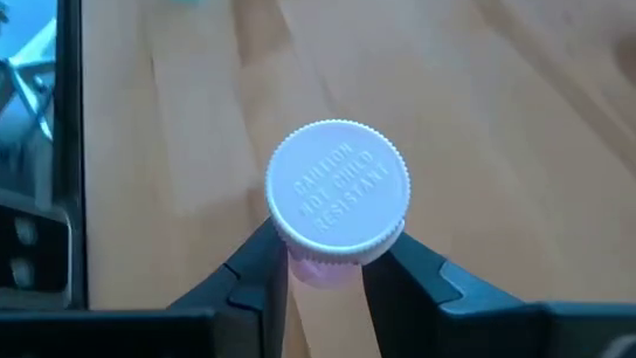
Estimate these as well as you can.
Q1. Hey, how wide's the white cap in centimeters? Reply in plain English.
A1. Close to 2.5 centimetres.

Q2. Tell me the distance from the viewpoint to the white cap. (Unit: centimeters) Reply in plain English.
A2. Its depth is about 6.7 centimetres.

